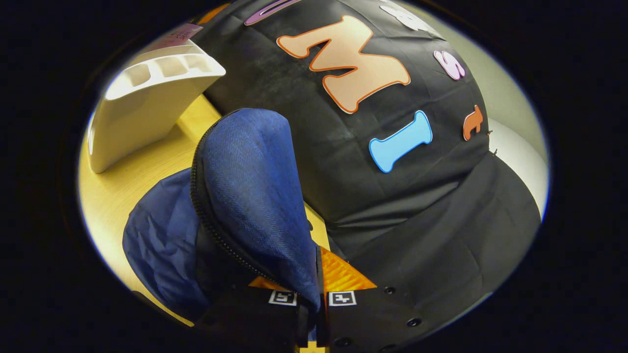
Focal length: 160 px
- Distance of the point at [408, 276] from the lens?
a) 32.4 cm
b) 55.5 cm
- b
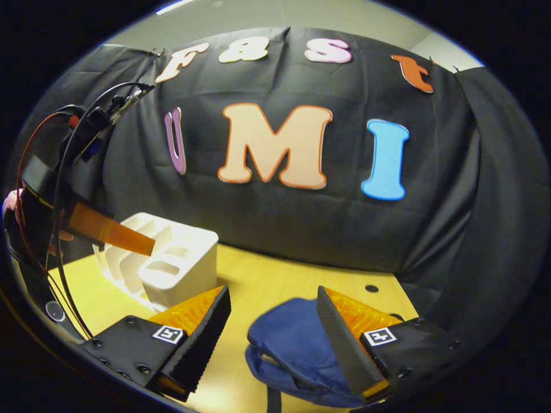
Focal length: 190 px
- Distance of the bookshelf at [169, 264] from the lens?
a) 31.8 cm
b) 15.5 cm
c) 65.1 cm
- a
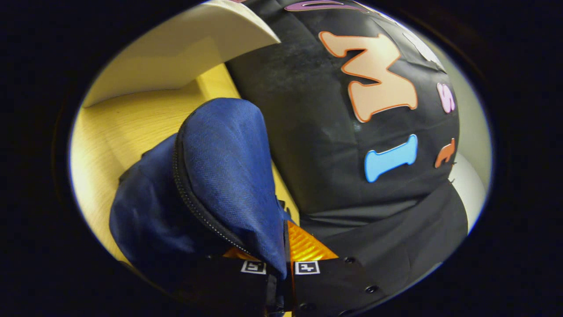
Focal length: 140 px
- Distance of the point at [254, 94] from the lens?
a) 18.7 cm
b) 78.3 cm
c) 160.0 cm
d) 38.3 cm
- d
